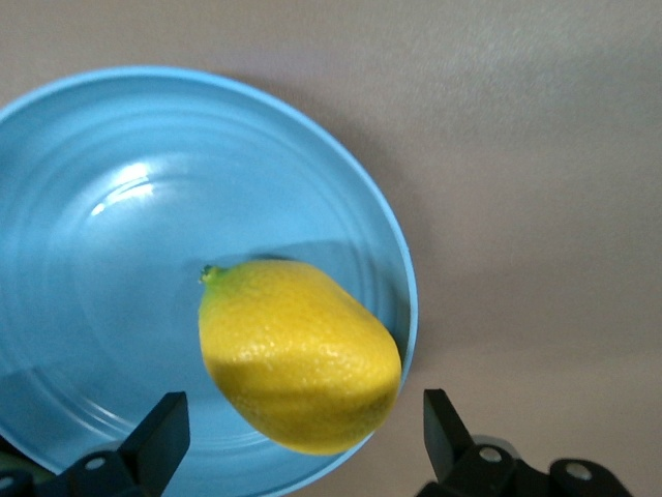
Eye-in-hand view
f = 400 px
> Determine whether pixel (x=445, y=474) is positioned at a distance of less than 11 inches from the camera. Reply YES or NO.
YES.
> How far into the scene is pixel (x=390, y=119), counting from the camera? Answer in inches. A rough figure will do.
7
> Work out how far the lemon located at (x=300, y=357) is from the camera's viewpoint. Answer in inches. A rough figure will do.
5
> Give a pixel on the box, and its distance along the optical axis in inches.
Not visible.
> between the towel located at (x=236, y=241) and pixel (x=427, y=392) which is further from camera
Not in frame.
